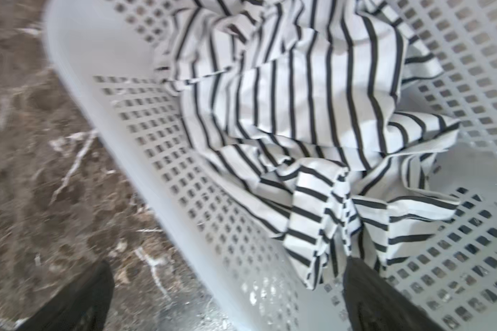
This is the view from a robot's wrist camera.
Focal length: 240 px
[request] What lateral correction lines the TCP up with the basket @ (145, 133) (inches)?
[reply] 2.5 in left
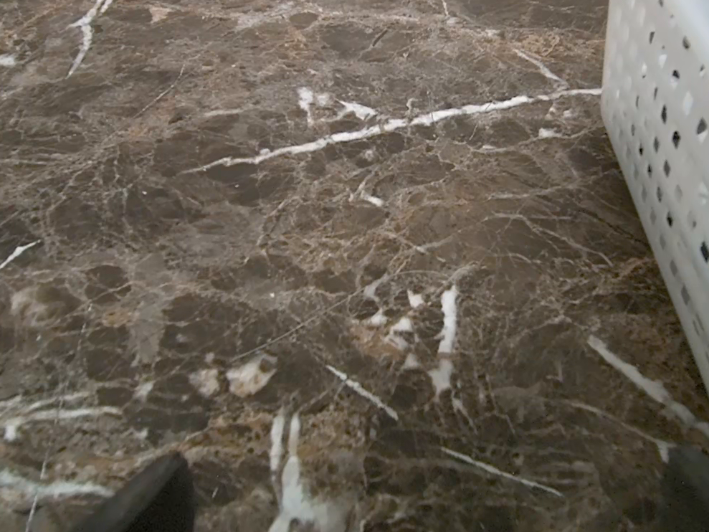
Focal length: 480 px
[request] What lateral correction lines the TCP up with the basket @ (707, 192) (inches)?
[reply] 3.2 in right
